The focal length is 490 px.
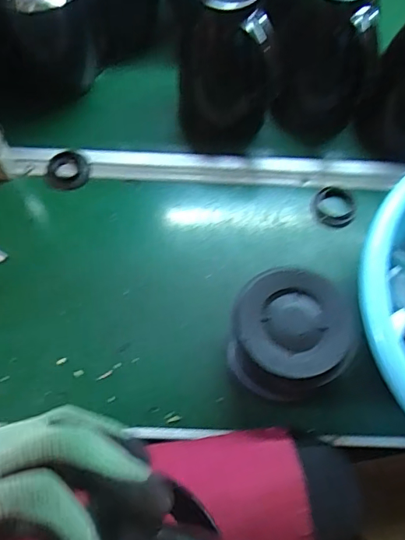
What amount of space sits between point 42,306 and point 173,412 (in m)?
0.206

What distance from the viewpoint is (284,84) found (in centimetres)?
60.9

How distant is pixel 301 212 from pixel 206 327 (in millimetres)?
207

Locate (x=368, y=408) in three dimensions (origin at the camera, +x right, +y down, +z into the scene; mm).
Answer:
(191, 159, 563)

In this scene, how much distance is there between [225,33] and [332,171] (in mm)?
238

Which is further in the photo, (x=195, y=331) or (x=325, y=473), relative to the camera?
(x=195, y=331)

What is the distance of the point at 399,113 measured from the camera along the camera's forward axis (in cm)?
63.1

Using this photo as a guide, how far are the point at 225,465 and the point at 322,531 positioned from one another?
0.101 metres

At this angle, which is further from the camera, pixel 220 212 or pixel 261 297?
pixel 220 212

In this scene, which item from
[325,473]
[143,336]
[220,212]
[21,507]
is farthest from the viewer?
[220,212]

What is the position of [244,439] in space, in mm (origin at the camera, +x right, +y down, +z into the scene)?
(42, 168, 492)

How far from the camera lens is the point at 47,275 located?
24.57 inches

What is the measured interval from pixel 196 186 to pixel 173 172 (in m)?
0.039

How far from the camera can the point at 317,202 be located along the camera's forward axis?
0.665 metres

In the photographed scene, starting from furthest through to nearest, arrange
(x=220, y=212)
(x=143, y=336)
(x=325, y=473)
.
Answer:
1. (x=220, y=212)
2. (x=143, y=336)
3. (x=325, y=473)

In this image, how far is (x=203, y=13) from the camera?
56.2 cm

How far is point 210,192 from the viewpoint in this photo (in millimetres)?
678

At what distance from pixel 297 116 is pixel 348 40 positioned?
11.9 centimetres

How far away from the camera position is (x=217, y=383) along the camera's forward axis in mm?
576

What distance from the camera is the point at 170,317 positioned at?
60.5cm

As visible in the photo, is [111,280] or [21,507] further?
[111,280]

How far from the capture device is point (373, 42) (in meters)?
0.573

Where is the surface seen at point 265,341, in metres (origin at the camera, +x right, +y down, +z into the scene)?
(0.061, 0.069, 0.478)
